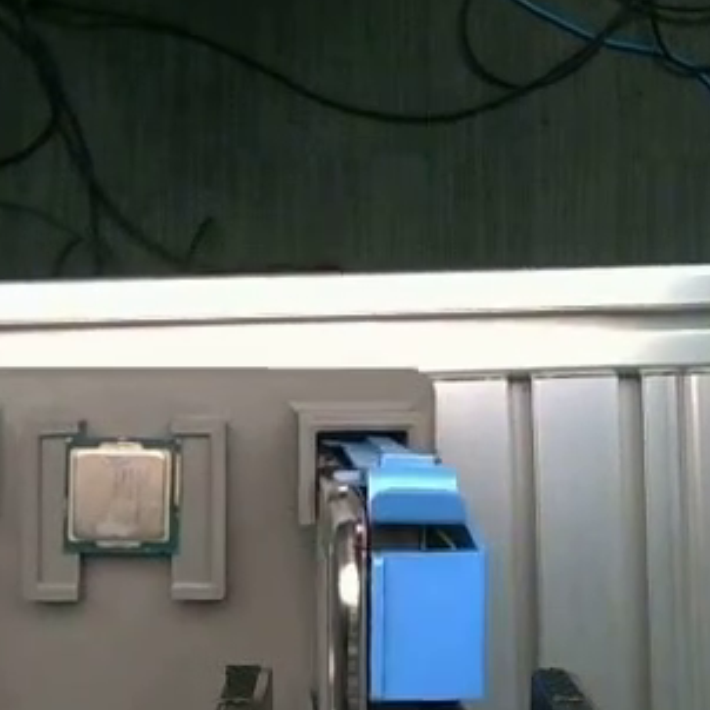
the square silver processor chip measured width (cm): 3
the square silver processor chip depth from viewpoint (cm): 30
